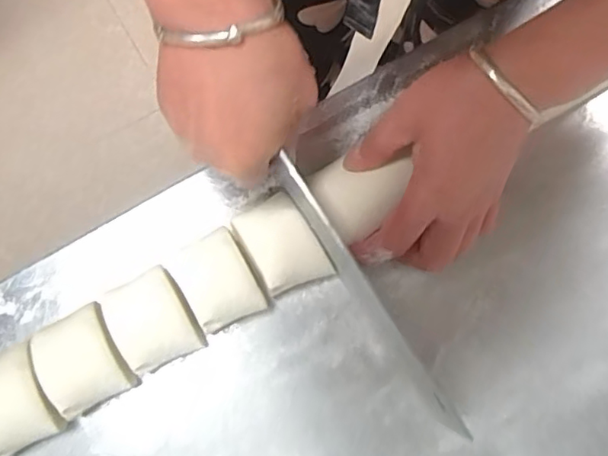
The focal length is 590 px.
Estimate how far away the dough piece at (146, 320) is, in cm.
35.2
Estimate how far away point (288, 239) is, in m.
0.349
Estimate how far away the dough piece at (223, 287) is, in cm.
35.7
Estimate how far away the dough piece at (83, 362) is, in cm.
34.6
